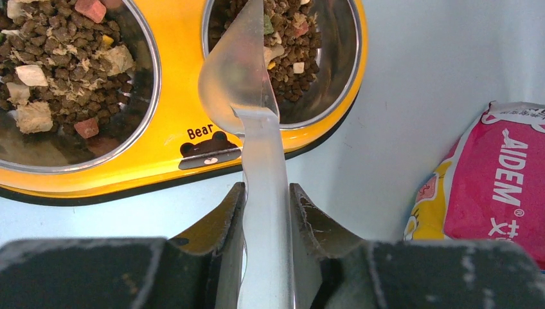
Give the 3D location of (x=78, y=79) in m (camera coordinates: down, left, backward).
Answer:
(-0.052, 0.134, -0.187)

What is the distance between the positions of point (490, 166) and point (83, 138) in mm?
399

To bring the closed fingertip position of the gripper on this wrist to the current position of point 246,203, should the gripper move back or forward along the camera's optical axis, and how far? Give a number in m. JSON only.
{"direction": "back", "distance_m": 0.030}

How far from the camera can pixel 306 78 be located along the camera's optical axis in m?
0.272

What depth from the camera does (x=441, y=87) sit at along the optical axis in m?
0.352

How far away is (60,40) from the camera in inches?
6.94

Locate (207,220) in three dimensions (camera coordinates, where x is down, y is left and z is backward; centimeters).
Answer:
(2.2, 2.2, -9.3)

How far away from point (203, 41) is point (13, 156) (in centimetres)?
14.5

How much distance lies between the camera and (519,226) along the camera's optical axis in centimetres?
26.1

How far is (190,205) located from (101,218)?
77 millimetres

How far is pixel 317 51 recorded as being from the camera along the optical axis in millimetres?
271

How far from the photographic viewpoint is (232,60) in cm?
15.6

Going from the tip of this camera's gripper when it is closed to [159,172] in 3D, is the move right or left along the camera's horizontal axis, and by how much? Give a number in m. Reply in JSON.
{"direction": "left", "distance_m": 0.086}

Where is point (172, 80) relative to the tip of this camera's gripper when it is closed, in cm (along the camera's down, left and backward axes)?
(-7.1, 7.0, -4.5)

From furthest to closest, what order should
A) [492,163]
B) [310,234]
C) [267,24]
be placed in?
[492,163]
[267,24]
[310,234]

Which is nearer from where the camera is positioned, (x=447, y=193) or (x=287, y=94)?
(x=287, y=94)

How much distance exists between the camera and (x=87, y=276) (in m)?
0.032

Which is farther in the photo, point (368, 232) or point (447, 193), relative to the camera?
point (368, 232)

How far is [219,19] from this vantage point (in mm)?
203

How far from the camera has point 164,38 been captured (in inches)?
7.38

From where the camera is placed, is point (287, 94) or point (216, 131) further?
point (287, 94)

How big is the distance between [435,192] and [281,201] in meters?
0.290

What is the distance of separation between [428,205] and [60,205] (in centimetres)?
38.1

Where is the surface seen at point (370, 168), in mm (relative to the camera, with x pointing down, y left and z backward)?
(17, -118, -341)

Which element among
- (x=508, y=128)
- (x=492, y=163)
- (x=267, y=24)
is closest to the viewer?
(x=267, y=24)

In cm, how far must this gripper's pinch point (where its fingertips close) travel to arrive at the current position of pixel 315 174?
17.2

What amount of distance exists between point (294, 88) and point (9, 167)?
22.2 cm
